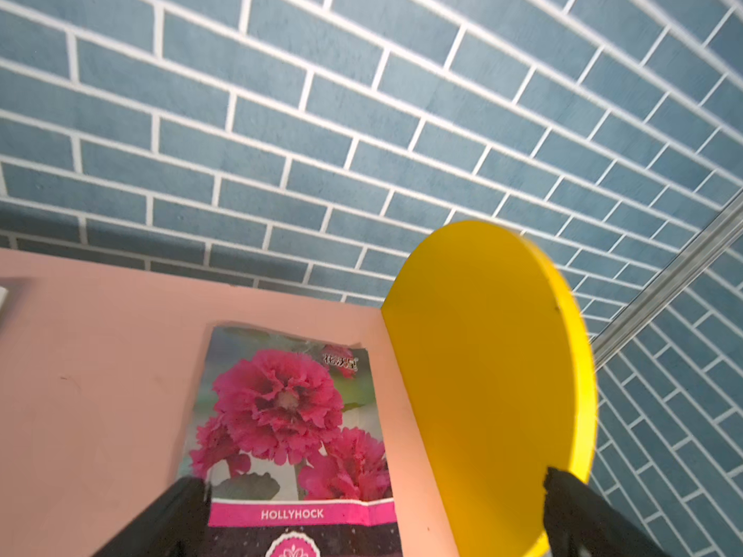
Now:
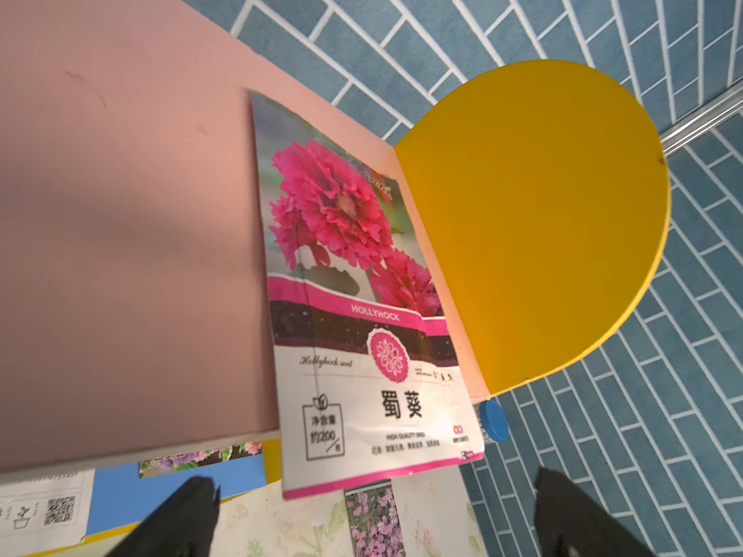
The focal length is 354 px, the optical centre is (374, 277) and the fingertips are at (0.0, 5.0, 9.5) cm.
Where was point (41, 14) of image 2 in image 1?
[59, 338]
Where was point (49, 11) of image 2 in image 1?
[65, 334]
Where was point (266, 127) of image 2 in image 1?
[216, 354]
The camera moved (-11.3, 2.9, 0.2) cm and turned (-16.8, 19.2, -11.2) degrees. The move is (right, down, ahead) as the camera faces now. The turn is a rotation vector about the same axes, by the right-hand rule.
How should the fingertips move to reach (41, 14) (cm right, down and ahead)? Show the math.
Match in image 1: (59, 338)
Lens distortion: small
With the camera's turn undone = (59, 338) rotated by (16.8, -19.2, 11.2) degrees = (-273, 123)
Disparity in x = -273 - 41 = -314 px
Pixels from centre = -273 - 374 = -647 px
Depth = (focal length * move right - pixels from centre * move ahead) / disparity = (354 * (-11.3) - (-647) * 0.2) / (-314) = (-4000.2 - (-129.4)) / (-314) = -3870.8 / (-314) = 12.3 cm
Right of the camera ~ -11.5 cm
Down from the camera ~ -8.6 cm
Offset = (right, down, depth) - fingertips = (-11.5, -8.6, 12.3) - (0.0, 5.0, 9.5) = (-11.5, -13.6, 2.8) cm
Between the fingers? no
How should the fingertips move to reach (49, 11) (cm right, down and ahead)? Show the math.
Match in image 1: (65, 334)
Lens distortion: small
With the camera's turn undone = (65, 334) rotated by (16.8, -19.2, 11.2) degrees = (-259, 119)
Disparity in x = -259 - 49 = -308 px
Pixels from centre = -259 - 374 = -633 px
Depth = (focal length * move right - pixels from centre * move ahead) / disparity = (354 * (-11.3) - (-633) * 0.2) / (-308) = (-4000.2 - (-126.6)) / (-308) = -3873.6 / (-308) = 12.6 cm
Right of the camera ~ -11.5 cm
Down from the camera ~ -8.9 cm
Offset = (right, down, depth) - fingertips = (-11.5, -8.9, 12.6) - (0.0, 5.0, 9.5) = (-11.5, -13.9, 3.1) cm
Between the fingers? no
